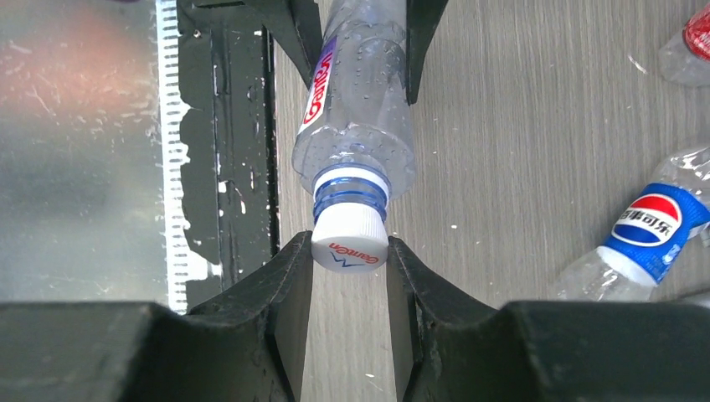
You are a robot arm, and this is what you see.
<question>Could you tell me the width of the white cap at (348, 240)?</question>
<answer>2.7 cm</answer>
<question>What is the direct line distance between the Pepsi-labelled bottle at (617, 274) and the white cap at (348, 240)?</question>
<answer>29.6 cm</answer>
